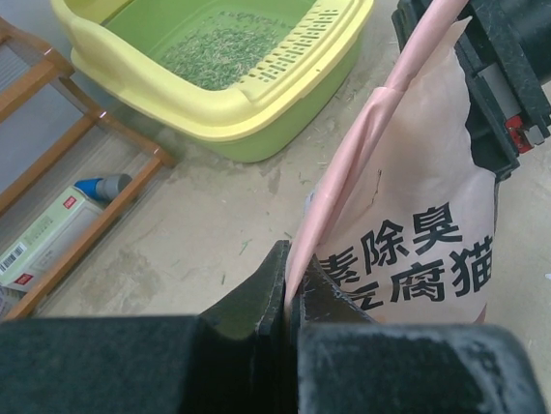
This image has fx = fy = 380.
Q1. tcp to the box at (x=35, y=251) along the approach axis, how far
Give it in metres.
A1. 0.125 m

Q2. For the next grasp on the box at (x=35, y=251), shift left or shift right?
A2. left

